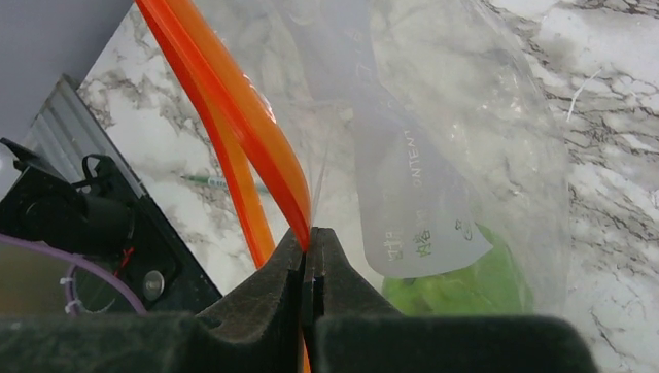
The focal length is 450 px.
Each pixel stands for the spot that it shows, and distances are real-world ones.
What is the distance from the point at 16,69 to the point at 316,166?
0.485 meters

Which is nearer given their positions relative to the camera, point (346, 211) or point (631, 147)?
point (631, 147)

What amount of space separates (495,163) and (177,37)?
0.848 ft

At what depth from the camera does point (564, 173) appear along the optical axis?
293 mm

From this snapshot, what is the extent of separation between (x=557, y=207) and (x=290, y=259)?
240 mm

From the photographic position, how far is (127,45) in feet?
1.894

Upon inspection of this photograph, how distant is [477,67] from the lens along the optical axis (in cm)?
33.5

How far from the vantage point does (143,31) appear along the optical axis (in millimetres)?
566

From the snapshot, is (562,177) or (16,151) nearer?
(562,177)

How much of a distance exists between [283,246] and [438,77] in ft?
0.866

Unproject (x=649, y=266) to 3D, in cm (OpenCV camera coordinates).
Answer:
(18.9, 4.7, 26.1)

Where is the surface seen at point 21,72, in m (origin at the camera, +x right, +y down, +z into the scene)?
(-0.421, -0.155, 0.602)

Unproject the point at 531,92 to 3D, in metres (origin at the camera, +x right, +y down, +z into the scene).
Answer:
(0.143, -0.067, 0.313)

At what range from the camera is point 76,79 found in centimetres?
65.3

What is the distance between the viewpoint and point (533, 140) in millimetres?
305

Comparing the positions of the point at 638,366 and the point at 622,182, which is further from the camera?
the point at 622,182

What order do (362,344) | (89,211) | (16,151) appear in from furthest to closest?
(89,211) → (16,151) → (362,344)

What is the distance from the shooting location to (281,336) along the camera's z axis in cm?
7.1

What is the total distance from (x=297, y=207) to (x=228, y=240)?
1.062 feet

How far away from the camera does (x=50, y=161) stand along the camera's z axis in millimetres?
608

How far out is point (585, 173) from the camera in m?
0.288

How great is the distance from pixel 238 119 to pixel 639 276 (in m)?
0.267

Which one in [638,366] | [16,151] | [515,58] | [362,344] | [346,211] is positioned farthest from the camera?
[16,151]
